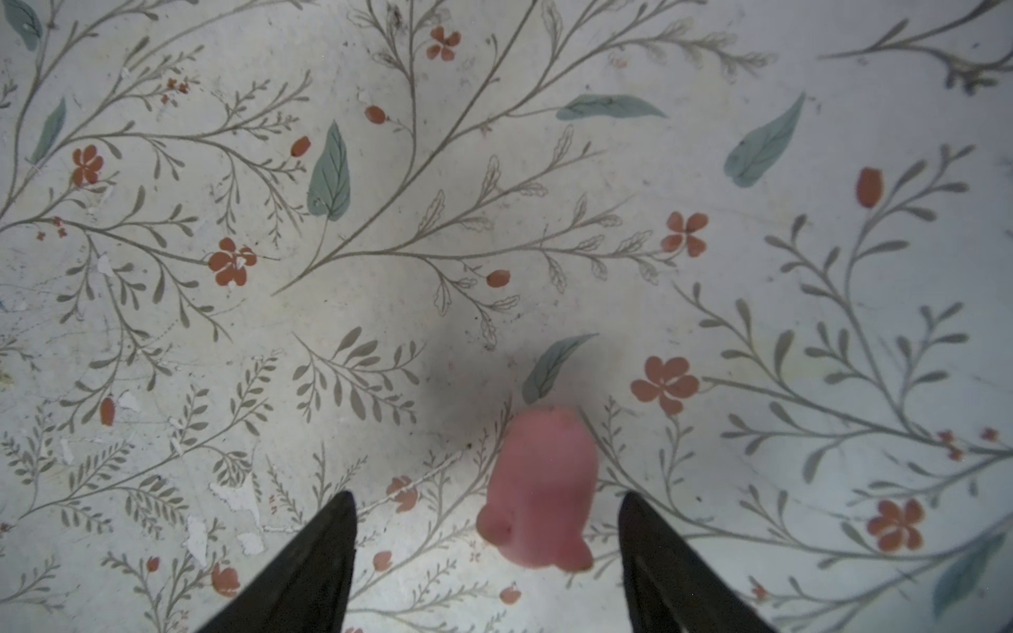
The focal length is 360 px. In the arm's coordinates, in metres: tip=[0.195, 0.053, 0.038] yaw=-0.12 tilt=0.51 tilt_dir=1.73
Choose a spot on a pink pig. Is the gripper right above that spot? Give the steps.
Pink pig: pixel (532, 517)
Going straight down, the gripper lands at: (487, 497)
Offset right in the image ≈ 0.013 m
Offset up in the image ≈ -0.002 m
Image right, in the arm's axes = (cos(yaw), sin(yaw)) = (cos(-0.12), sin(-0.12)) = (0.993, -0.120)
Image up, in the arm's axes = (-sin(yaw), cos(yaw)) = (0.120, 0.993)
Move = offset right × image right + offset up × image up = 0.013 × (0.993, -0.120) + (-0.002) × (0.120, 0.993) = (0.013, -0.004) m
New position = tip + move = (0.195, 0.053) + (0.013, -0.004) = (0.208, 0.049) m
Length of the move = √(0.013² + (-0.004)²) = 0.014 m
Lined up (within 0.02 m)? 0.014 < 0.02, so yes
